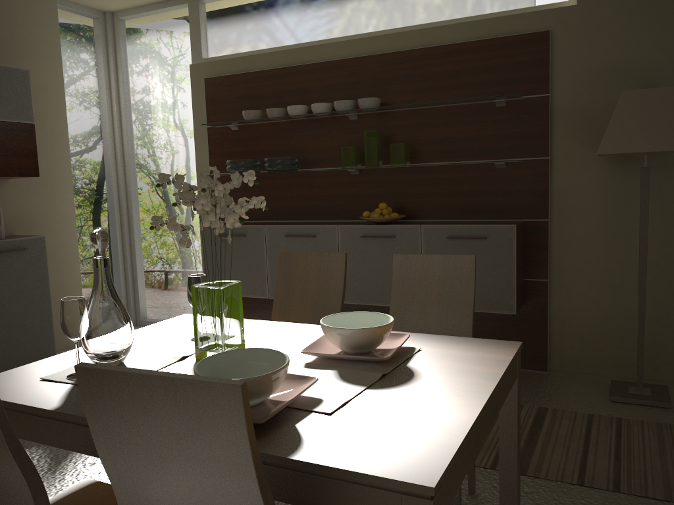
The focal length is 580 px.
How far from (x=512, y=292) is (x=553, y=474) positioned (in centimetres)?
131

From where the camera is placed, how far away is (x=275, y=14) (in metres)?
4.74

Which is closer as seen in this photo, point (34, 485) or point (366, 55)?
point (34, 485)

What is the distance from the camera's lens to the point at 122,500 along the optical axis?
1.15 metres

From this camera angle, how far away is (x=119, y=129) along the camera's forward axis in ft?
18.3

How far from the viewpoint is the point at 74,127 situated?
17.0ft

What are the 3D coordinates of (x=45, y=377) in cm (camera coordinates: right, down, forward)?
(-85, 37, 170)

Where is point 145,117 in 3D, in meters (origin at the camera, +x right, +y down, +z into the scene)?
(-1.79, -1.27, 5.46)

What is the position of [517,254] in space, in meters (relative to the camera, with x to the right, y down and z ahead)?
(1.14, 0.01, 3.69)

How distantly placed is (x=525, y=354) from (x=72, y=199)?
3.91 m

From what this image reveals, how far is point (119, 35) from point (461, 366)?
5058 millimetres

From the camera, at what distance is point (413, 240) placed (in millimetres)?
3927

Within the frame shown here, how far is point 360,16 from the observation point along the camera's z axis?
14.5 ft

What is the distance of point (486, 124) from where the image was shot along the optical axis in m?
3.96

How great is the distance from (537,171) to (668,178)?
2.50 feet

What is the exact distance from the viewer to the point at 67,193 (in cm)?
500

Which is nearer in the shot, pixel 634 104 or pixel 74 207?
pixel 634 104

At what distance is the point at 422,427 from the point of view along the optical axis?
1278 millimetres

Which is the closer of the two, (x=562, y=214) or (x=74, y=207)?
(x=562, y=214)

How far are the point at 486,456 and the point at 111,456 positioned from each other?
2134mm

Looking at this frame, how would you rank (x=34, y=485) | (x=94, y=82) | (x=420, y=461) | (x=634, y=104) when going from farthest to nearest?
(x=94, y=82) > (x=634, y=104) > (x=34, y=485) > (x=420, y=461)

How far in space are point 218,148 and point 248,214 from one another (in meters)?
0.62

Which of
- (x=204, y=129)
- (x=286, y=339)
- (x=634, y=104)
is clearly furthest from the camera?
(x=204, y=129)
